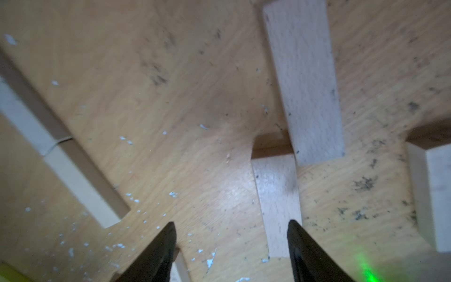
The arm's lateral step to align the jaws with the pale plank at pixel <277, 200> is 36 mm right.
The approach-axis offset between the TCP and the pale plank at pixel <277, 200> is 23 mm.
